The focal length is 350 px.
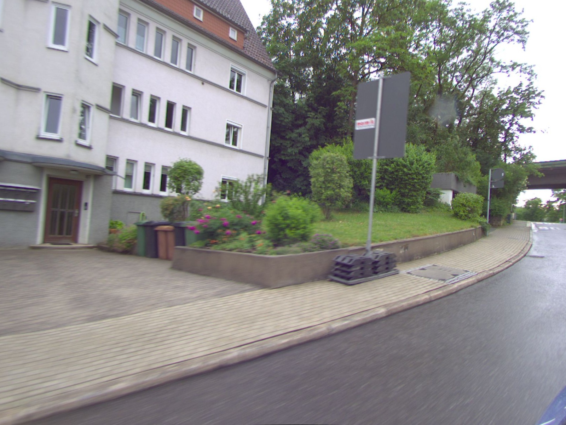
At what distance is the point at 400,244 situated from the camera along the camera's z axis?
8.72m

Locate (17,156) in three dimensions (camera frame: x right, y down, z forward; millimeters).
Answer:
(-8169, -1670, 11185)

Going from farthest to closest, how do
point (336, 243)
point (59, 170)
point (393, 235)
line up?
1. point (59, 170)
2. point (393, 235)
3. point (336, 243)

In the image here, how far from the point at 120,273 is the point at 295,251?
3.82m

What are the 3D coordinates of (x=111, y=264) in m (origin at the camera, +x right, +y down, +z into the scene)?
(-4.14, 1.22, 8.73)

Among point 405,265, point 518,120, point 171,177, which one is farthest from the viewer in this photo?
point 518,120

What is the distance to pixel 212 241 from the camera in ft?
28.0

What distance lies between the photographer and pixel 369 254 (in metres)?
7.14

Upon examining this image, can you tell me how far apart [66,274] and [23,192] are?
5.71 meters

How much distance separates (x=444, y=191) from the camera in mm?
19168

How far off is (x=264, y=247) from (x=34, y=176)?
9.09 m

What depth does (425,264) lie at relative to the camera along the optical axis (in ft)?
28.0

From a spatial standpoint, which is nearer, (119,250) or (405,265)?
(405,265)

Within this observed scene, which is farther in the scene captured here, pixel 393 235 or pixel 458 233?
pixel 458 233

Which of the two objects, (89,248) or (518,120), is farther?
(518,120)

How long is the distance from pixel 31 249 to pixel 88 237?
185 centimetres

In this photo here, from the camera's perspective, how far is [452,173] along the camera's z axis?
1896cm

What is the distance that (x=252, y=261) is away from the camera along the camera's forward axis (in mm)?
6482

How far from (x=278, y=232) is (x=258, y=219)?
1.34 m

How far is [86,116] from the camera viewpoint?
13.1m

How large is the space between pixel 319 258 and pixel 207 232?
281cm

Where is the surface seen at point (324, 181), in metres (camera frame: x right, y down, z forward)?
(1.56, -1.09, 12.86)

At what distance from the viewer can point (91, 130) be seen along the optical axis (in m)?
13.2
